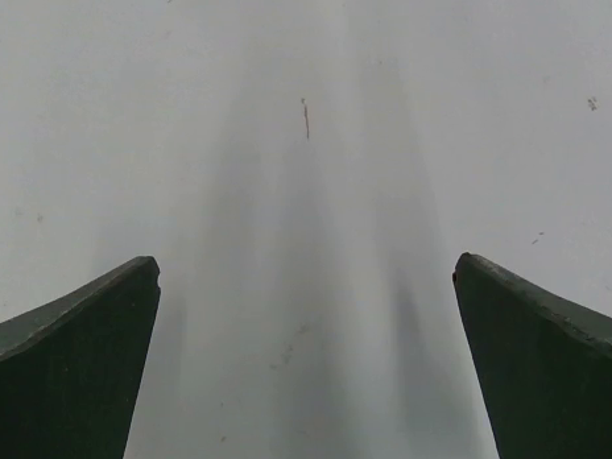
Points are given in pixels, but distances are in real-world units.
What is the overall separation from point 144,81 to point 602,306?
0.799 ft

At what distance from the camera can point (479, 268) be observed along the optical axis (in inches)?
5.16

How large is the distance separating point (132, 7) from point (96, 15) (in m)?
0.022

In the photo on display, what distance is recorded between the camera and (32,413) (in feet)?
0.279

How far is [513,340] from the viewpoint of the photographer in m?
0.110

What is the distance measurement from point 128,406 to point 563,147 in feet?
0.681

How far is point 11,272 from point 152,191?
2.87 inches

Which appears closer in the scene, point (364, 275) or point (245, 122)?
point (364, 275)

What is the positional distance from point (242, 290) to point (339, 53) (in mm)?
136

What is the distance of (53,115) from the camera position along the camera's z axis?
0.273 metres

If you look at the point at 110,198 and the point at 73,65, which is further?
the point at 73,65

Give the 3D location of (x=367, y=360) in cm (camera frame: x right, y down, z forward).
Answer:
(2.4, 5.1, 20.3)

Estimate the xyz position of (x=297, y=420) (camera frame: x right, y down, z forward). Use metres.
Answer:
(-0.003, 0.072, 0.197)

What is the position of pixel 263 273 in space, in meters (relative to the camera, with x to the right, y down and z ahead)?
(-0.018, 0.019, 0.222)

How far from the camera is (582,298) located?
0.203 meters

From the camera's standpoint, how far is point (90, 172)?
0.255 m

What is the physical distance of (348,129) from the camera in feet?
0.814

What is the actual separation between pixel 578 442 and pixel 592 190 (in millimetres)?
167

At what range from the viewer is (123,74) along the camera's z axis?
280 mm

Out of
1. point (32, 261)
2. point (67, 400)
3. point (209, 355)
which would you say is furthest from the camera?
point (32, 261)

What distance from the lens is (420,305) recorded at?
0.686 ft

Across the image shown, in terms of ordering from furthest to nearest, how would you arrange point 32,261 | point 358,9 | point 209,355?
point 358,9, point 32,261, point 209,355

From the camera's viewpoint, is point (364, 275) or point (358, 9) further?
point (358, 9)
